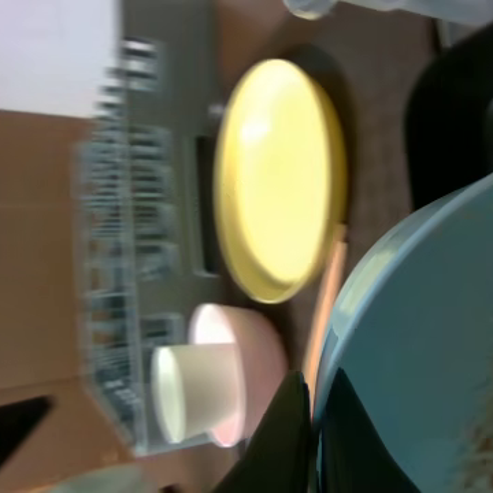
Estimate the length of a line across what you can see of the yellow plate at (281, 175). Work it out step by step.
True size ≈ 17.7 cm
Opposite edges: (280, 60), (280, 300)
Apparent size = 300 - 60 = 240 px
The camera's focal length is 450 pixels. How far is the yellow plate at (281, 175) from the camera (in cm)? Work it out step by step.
Distance from the camera = focal length × true size / apparent size = 450 × 17.7 / 240 = 33.2 cm
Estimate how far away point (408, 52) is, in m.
0.23
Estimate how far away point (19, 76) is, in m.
0.82
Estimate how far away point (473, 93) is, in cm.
19.0
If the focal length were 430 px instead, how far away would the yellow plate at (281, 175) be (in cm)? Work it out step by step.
Distance from the camera = focal length × true size / apparent size = 430 × 17.7 / 240 = 31.7 cm
